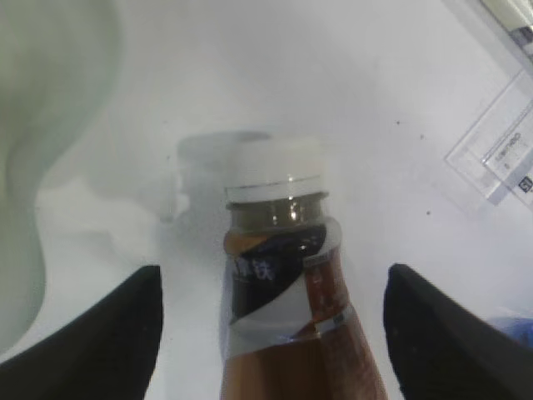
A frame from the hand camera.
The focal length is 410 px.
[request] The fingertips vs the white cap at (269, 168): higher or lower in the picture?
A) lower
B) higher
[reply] A) lower
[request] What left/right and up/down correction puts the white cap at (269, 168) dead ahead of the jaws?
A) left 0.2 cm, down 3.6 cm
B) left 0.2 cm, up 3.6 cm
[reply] B) left 0.2 cm, up 3.6 cm
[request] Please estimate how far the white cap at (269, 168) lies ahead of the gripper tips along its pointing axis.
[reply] 1.0 cm
